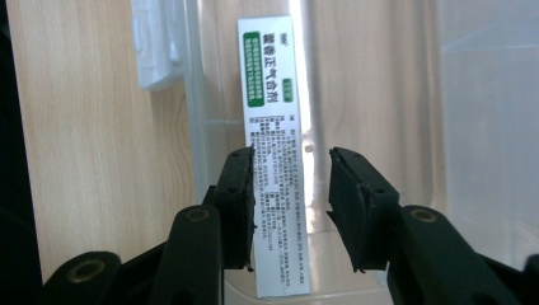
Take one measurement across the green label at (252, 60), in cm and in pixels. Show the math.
Actual size: about 3.5 cm
Endpoints: (251, 32), (255, 105)
Apparent size = sqrt((255 - 251)^2 + (105 - 32)^2) = 73 px
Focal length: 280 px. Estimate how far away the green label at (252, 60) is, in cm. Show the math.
Depth = focal length * actual size / apparent size = 280 * 3.5 / 73 = 13.4 cm
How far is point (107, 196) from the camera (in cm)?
22.3
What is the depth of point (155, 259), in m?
0.065
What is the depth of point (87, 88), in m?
0.219
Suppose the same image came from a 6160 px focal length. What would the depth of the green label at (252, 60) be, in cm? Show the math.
Depth = focal length * actual size / apparent size = 6160 * 3.5 / 73 = 295.3 cm
